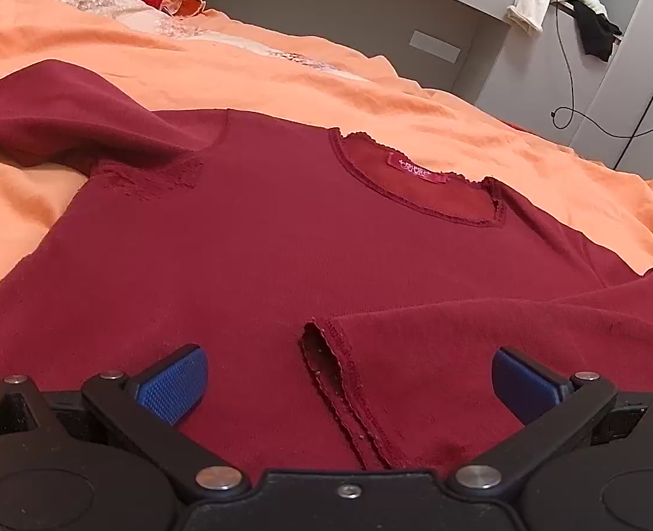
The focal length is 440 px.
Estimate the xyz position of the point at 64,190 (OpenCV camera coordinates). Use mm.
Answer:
(-147, -40, 214)

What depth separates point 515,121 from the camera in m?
1.654

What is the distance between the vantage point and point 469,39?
6.366 ft

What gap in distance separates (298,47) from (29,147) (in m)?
0.935

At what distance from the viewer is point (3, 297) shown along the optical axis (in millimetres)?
128

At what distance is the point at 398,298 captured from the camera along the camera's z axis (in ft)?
0.797

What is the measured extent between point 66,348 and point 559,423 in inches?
5.66

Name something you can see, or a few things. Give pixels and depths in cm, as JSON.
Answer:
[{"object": "pink label", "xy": [416, 170], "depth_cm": 38.4}]

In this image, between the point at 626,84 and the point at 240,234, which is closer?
the point at 240,234

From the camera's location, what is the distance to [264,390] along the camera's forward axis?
0.161 metres

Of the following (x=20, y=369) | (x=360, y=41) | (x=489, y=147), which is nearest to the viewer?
(x=20, y=369)

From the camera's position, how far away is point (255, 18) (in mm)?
1988

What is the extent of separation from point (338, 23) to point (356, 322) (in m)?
2.165

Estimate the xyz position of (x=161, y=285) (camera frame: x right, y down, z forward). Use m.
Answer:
(-0.071, 0.009, 0.180)

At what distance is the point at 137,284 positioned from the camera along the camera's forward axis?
0.174 m

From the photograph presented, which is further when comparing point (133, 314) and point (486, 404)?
point (486, 404)

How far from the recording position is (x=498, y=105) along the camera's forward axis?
1633 millimetres

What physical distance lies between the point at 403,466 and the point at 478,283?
163 millimetres
